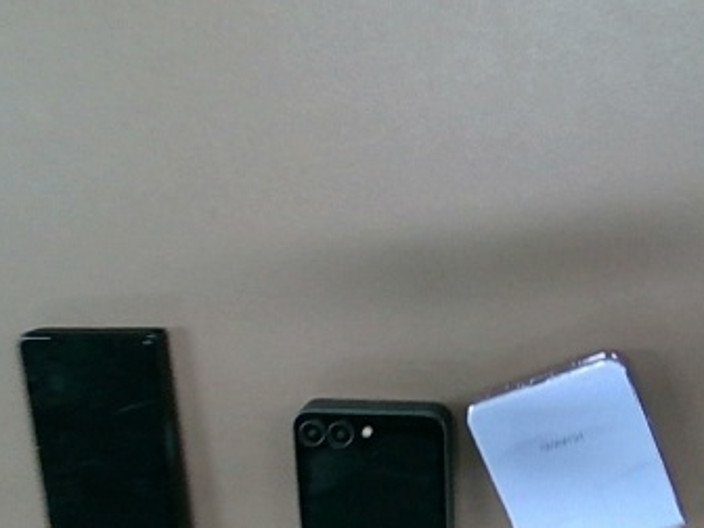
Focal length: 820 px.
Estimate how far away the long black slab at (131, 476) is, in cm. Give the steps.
Actual size ≈ 7.3 cm
Edge pixels: (43, 489), (186, 469)
Size in pixels = √((186 − 43)² + (489 − 469)²) = 144 px
Depth = focal length × actual size ÷ size in pixels = 820 × 7.3 ÷ 144 = 41.6 cm
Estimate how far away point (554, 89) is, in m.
0.331
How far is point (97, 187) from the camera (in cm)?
36.4
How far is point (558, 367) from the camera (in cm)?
36.3
